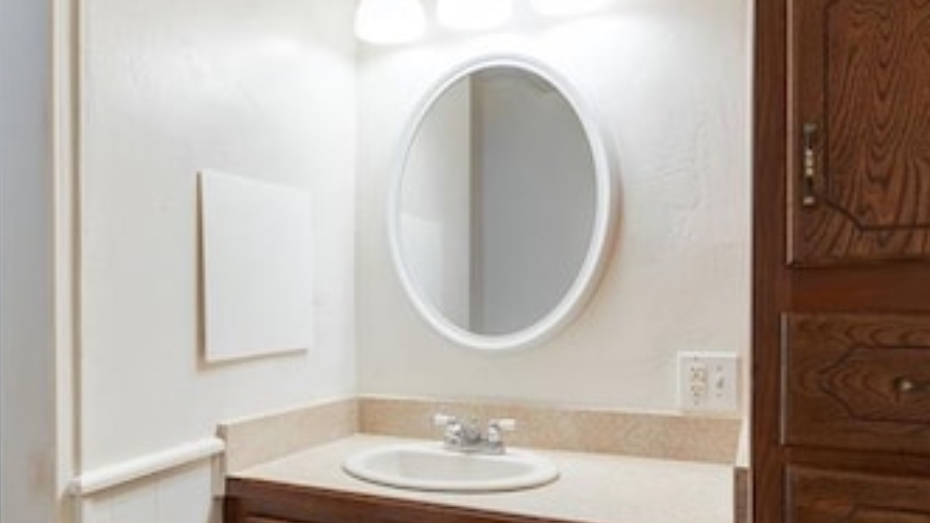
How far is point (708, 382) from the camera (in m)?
1.810
